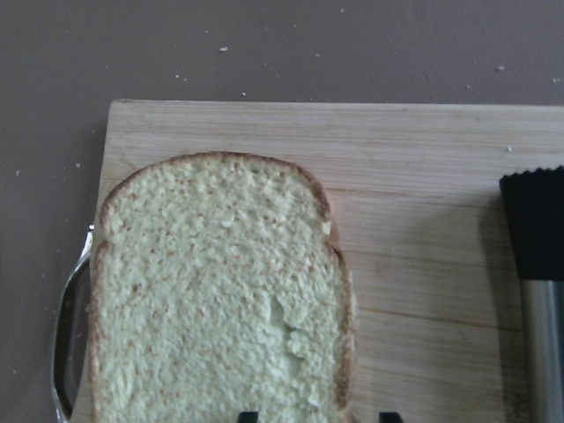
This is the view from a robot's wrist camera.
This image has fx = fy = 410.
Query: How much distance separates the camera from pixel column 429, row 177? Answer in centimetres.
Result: 16 cm.
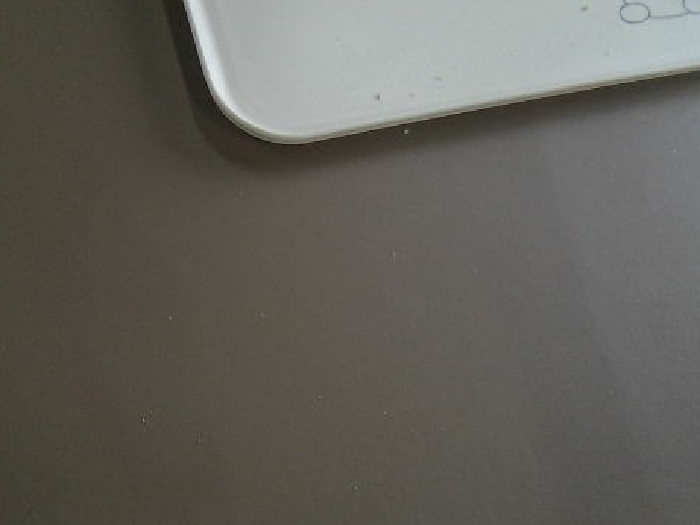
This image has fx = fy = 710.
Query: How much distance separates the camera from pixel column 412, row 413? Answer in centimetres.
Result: 28 cm.
